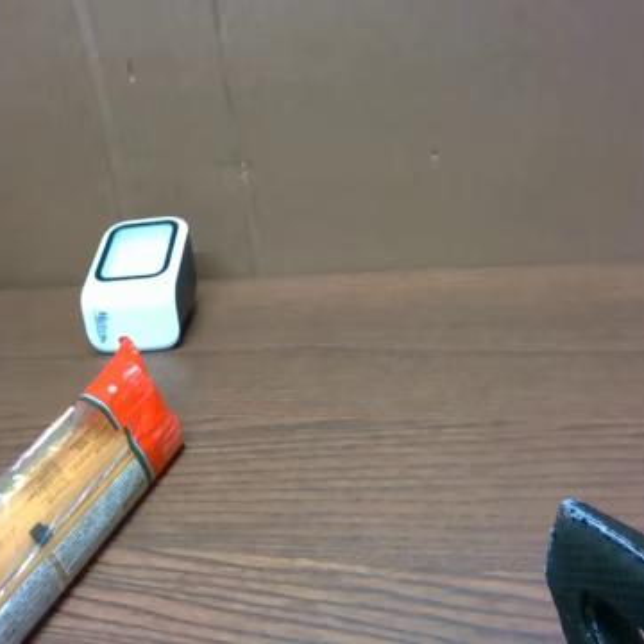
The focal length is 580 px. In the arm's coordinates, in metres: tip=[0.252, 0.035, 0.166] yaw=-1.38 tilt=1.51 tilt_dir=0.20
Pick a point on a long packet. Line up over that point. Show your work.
Long packet: pixel (58, 501)
Where the gripper would land: below the picture
Error right in the picture ≈ -0.126 m
Error up in the picture ≈ 0.150 m
Picture right, in the arm's axes = (cos(yaw), sin(yaw)) = (cos(-1.38), sin(-1.38)) = (0.190, -0.982)
Picture up, in the arm's axes = (-sin(yaw), cos(yaw)) = (0.982, 0.190)
Move = error right × picture right + error up × picture up = -0.126 × (0.190, -0.982) + 0.150 × (0.982, 0.190) = (0.123, 0.152) m
Goal = tip + move = (0.252, 0.035) + (0.123, 0.152) = (0.375, 0.187) m
Distance to move = √(0.123² + 0.152²) = 0.196 m
Lined up already (within 0.02 m)? 0.196 ≥ 0.02, so no
